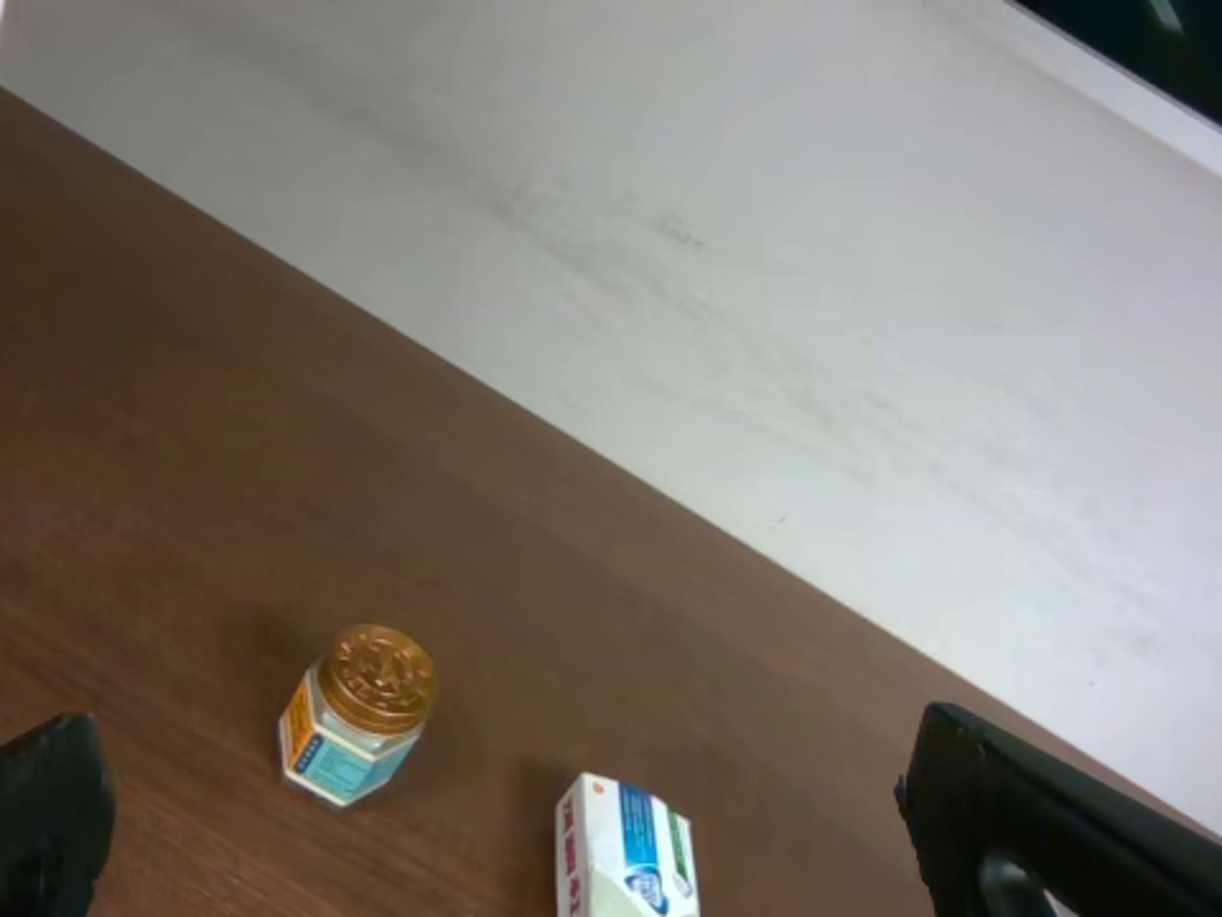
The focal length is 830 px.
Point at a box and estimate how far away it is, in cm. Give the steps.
Pixel: (625, 864)
Edge pixels: (558, 845), (691, 845)
Apparent span = 691 - 558 = 133 px
True span: about 5.1 cm
Depth = focal length * true span / apparent span = 830 * 5.1 / 133 = 31.8 cm
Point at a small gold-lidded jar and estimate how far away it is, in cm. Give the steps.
Pixel: (365, 699)
Edge pixels: (305, 789), (407, 636)
Apparent span = sqrt((407 - 305)^2 + (789 - 636)^2) = 184 px
True span: about 6.1 cm
Depth = focal length * true span / apparent span = 830 * 6.1 / 184 = 27.5 cm
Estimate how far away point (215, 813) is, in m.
0.255
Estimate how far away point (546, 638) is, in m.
0.411
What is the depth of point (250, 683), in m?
0.303
